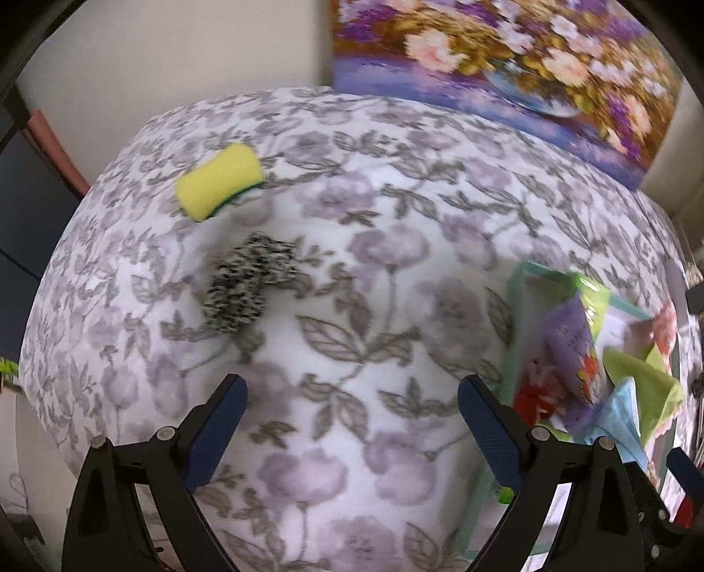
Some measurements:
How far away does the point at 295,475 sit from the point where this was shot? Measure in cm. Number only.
16.4
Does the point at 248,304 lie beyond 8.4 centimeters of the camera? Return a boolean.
True
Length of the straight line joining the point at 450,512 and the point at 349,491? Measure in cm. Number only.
7.9
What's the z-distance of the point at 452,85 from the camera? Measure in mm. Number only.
282
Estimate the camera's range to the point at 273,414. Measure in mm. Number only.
181
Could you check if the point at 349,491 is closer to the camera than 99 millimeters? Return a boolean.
False
